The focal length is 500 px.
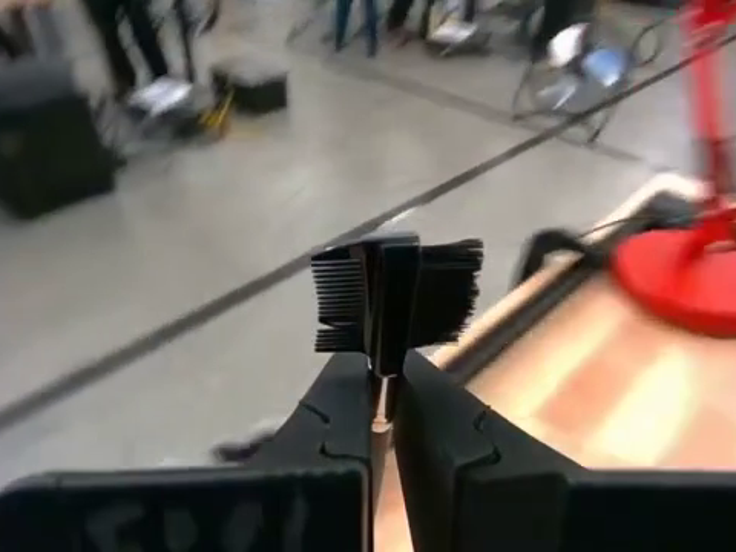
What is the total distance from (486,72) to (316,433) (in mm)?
4077

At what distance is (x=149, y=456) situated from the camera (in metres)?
1.259

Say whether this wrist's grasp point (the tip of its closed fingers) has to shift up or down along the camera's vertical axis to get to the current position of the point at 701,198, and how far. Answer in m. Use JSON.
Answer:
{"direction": "up", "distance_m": 0.117}

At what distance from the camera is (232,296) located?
1.745m

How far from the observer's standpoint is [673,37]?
4149mm

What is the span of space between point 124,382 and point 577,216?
191.1 centimetres

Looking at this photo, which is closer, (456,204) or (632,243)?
(632,243)

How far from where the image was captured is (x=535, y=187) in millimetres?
2428

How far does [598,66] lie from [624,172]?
0.724 meters

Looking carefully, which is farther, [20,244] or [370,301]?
[20,244]

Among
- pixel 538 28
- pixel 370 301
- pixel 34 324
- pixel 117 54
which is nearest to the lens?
pixel 370 301

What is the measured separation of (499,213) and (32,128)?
1.989 meters

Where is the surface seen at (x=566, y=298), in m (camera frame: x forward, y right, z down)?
(0.515, 0.201, 0.023)

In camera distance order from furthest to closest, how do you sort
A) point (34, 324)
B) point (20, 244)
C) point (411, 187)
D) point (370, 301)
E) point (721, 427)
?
point (411, 187) → point (20, 244) → point (34, 324) → point (721, 427) → point (370, 301)

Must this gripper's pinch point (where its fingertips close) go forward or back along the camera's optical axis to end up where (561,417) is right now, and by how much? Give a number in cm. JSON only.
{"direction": "forward", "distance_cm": 29.0}

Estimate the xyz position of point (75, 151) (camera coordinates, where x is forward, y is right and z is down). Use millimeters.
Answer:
(2094, -1279, -547)

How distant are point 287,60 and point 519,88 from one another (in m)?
1.780

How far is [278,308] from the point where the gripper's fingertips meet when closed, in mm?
1639

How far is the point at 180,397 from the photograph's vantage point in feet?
4.605

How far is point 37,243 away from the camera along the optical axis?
1961 mm

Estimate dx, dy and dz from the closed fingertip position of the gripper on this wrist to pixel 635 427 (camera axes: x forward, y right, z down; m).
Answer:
(0.287, 0.205, 0.098)

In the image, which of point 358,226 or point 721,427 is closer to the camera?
point 721,427

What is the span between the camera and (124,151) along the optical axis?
8.664ft

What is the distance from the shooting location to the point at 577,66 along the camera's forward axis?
292.4cm

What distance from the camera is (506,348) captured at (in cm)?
45.8

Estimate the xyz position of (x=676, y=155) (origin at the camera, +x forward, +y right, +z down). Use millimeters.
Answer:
(2705, 1629, -636)

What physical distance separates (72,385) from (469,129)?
241.7 cm
